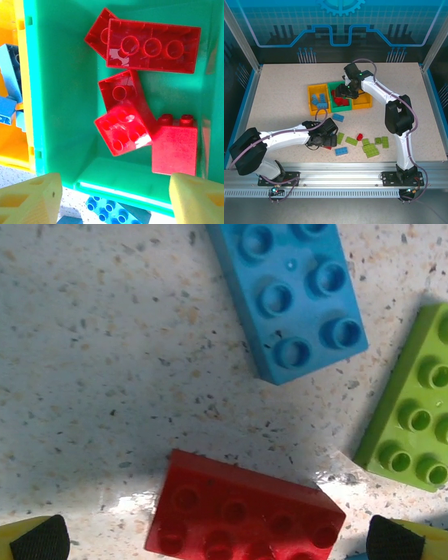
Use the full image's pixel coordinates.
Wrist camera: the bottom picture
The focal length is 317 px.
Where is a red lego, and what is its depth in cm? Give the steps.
Position in the image: (242, 520)
Opposite edges: (159, 498), (332, 548)
Size in pixels = √((332 - 159)² + (548 - 498)²) = 180 px
Actual size ≈ 6.3 cm
Distance = focal length × actual size / size in pixels = 317 × 6.3 / 180 = 11.1 cm
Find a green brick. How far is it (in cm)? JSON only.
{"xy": [429, 398], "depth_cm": 11.2}
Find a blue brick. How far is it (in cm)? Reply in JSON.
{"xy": [294, 292], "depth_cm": 9.1}
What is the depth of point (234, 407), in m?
0.12
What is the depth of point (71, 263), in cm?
10.2
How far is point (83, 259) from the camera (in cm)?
10.2
